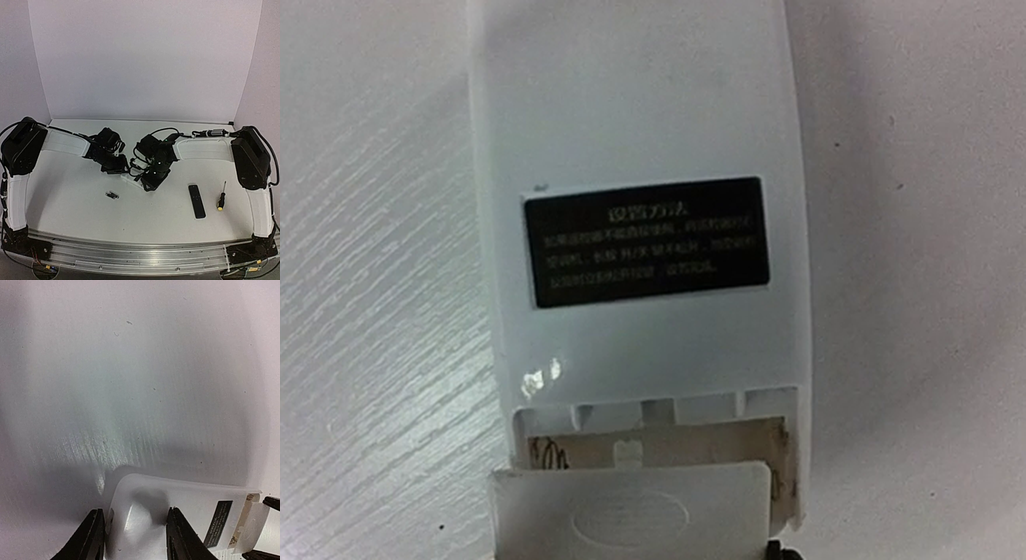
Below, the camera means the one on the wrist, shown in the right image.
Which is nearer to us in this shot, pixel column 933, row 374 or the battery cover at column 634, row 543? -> The battery cover at column 634, row 543, it seems.
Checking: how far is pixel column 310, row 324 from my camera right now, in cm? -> 10.0 cm.
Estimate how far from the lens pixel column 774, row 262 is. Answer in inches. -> Somewhere near 3.4 in.
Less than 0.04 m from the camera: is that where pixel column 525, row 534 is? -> No
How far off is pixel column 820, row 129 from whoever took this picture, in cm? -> Around 10.1 cm.
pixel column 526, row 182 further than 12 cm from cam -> No
